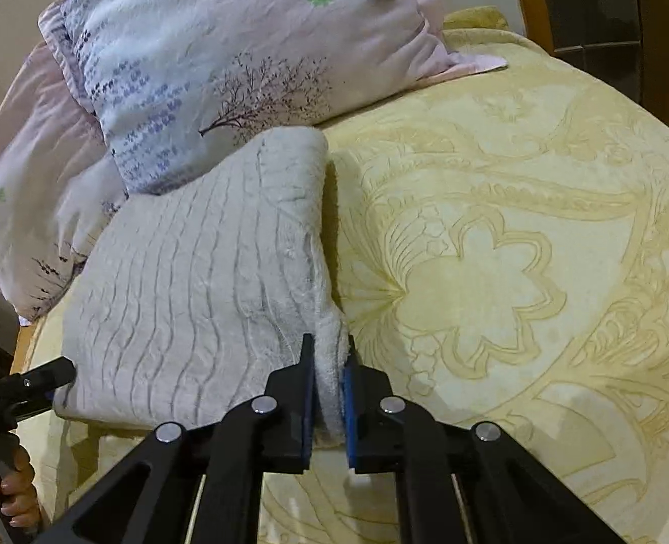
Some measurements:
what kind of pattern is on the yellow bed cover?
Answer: it has a floral pattern with swirls and a big flower shape.
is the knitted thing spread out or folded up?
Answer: it's folded up.
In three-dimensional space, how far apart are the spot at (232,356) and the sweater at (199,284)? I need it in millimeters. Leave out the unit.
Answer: 40
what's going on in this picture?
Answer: a black two-jaw gripper is holding the edge of a folded, cream-coloured knit on a bed with a yellow patterned cover and some pillows, and a few fingers show at the lower left.
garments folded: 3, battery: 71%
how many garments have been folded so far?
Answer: 3 garments have been folded.
